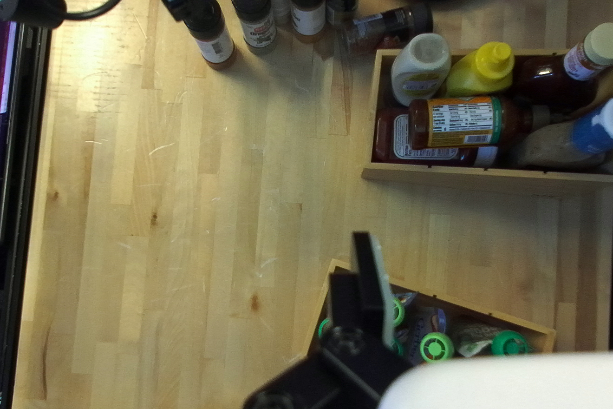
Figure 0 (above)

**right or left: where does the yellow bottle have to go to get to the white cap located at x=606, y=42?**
right

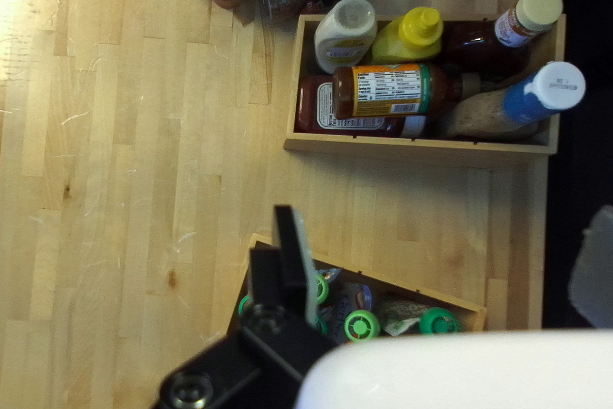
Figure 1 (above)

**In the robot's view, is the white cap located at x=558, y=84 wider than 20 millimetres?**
yes

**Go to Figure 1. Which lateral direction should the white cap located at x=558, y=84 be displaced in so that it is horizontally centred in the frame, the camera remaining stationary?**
left

